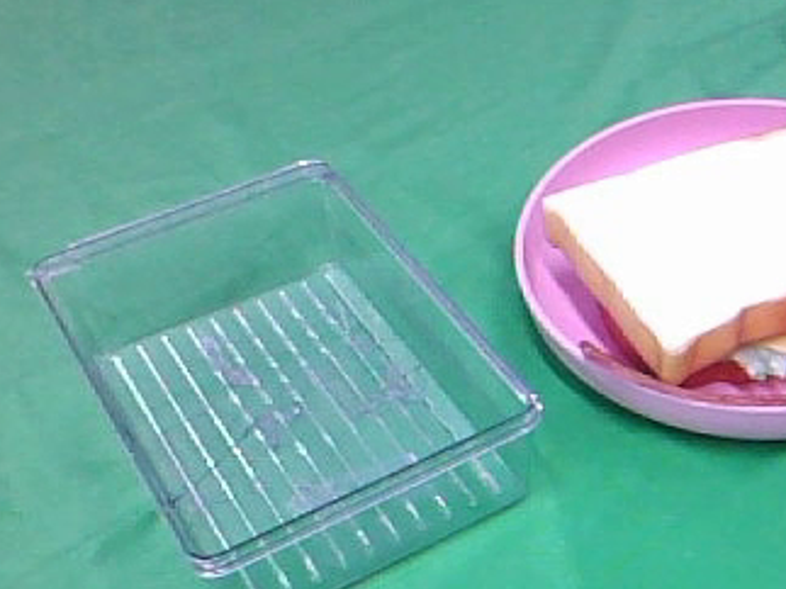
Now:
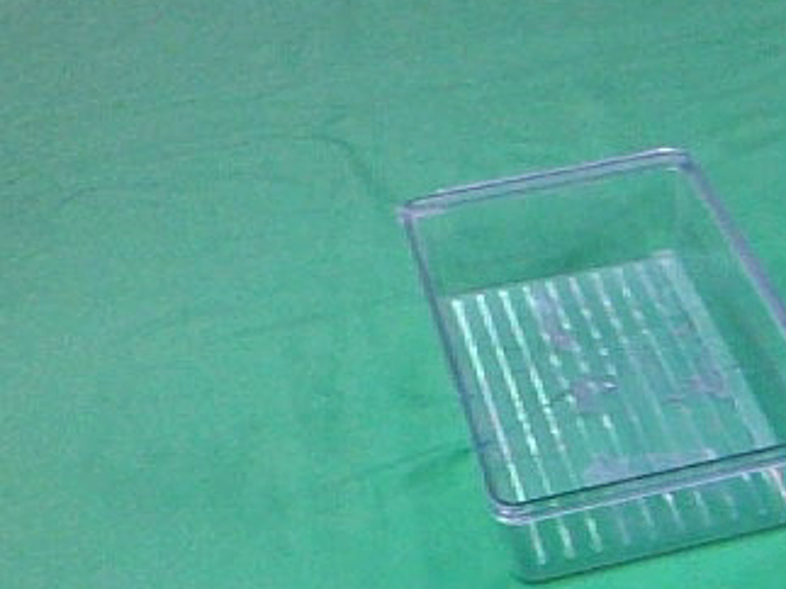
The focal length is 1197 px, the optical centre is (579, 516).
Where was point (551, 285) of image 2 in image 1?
[214, 321]
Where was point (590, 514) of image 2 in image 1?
[301, 546]
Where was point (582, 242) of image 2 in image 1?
[237, 271]
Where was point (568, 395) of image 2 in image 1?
[254, 430]
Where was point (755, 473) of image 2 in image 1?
[459, 466]
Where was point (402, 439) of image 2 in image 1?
[85, 513]
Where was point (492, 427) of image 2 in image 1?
[181, 480]
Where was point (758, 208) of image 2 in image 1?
[410, 205]
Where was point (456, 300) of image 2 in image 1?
[114, 356]
